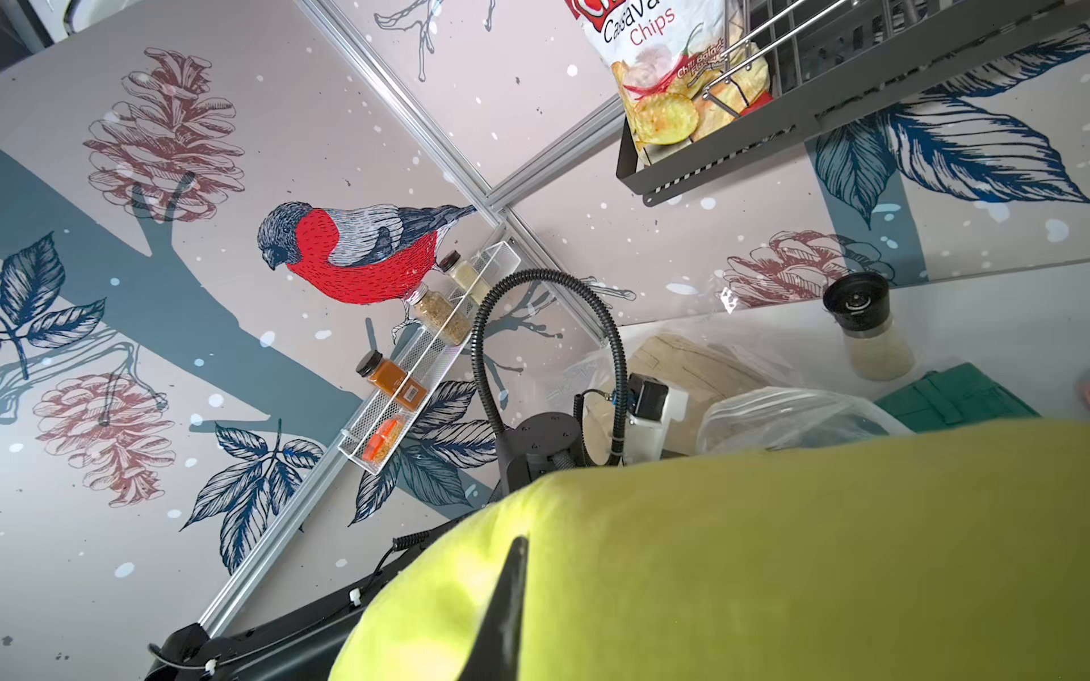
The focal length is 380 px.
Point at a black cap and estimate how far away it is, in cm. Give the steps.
Pixel: (857, 299)
Edge pixels: (855, 273), (857, 331)
Size in the image = √((857 - 855)² + (331 - 273)²) = 58 px
Actual size ≈ 6.6 cm
Depth = focal length × actual size / size in the image = 380 × 6.6 / 58 = 43.2 cm
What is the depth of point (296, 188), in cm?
64.2
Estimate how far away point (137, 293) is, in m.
0.517
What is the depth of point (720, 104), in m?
0.396
